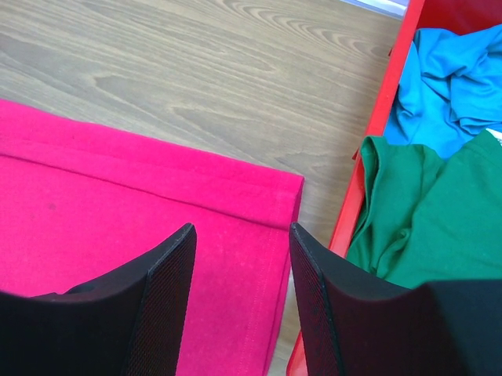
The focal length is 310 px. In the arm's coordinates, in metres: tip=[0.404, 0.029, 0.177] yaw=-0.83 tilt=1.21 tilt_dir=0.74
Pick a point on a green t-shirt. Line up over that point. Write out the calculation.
Green t-shirt: at (429, 222)
Going straight down, the gripper lands at: (248, 263)
Gap right in the picture ≈ 0.142 m
Gap up in the picture ≈ 0.022 m
Picture right, in the arm's axes = (cos(yaw), sin(yaw)) = (cos(-0.83), sin(-0.83)) = (0.675, -0.738)
Picture up, in the arm's axes = (-sin(yaw), cos(yaw)) = (0.738, 0.675)
Move = gap right × picture right + gap up × picture up = 0.142 × (0.675, -0.738) + 0.022 × (0.738, 0.675) = (0.112, -0.090) m
Target = tip + move = (0.404, 0.029) + (0.112, -0.090) = (0.516, -0.061) m
Distance to move = √(0.112² + (-0.090)²) = 0.144 m
Lined up before the move (within 0.02 m)? 0.144 ≥ 0.02, so no
